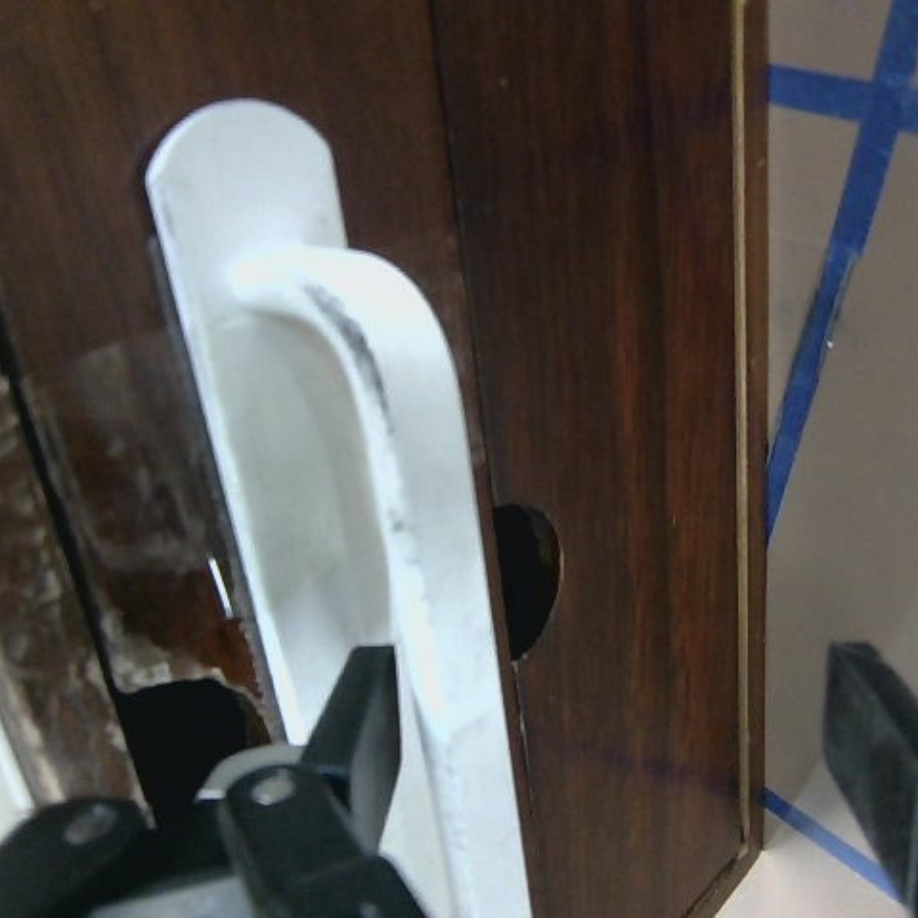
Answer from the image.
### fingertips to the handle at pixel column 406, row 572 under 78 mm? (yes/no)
Yes

